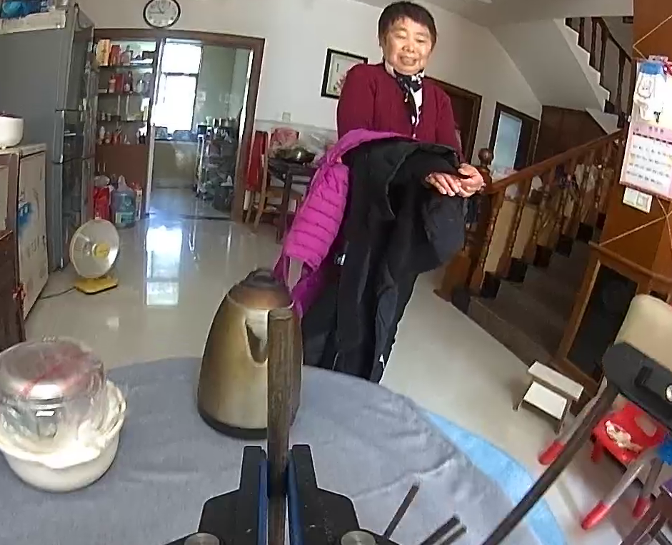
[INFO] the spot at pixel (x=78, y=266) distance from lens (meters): 2.25
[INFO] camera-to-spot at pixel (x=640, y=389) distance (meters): 0.15
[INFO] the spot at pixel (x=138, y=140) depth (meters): 4.05
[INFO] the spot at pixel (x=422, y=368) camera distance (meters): 2.24
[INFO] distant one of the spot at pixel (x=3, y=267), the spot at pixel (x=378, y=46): spot at pixel (x=378, y=46)
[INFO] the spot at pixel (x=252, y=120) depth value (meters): 4.37
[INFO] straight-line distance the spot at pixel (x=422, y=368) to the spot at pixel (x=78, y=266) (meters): 2.02
